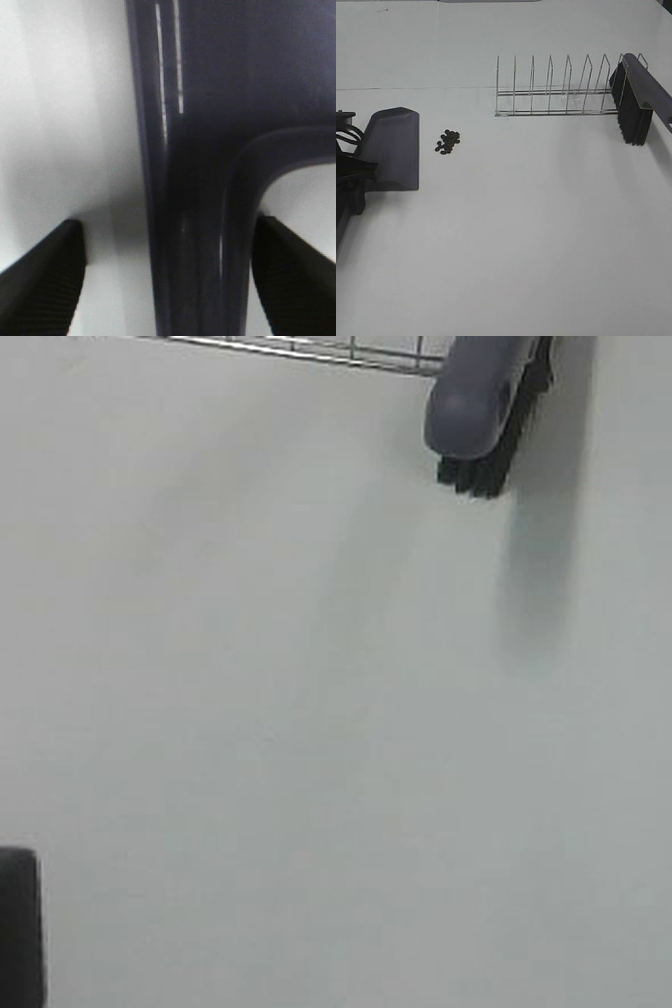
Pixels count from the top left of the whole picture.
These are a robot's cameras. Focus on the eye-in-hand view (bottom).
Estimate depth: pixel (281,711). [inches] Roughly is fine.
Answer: Roughly 18 inches
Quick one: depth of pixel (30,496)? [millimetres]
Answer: Roughly 553 millimetres
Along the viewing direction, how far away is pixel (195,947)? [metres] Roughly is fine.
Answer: Roughly 0.40 metres
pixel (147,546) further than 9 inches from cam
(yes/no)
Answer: Yes
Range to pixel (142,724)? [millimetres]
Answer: Roughly 460 millimetres
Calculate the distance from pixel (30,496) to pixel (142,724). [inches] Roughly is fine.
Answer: Roughly 6 inches
